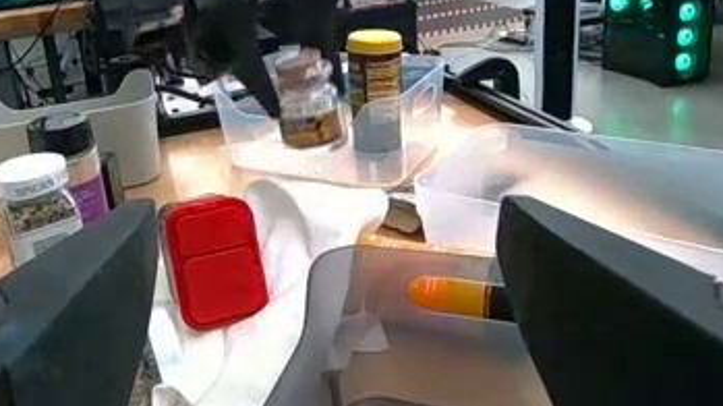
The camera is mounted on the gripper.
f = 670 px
In the tool frame, the red box at (212, 247) is offset from the fingertips by four centimetres left, fourteen centimetres down and twenty-two centimetres forward.
By my estimate, the jar at (27, 179) is forty centimetres from the camera.
With respect to the fingers, the jar at (27, 179) is located on the left.
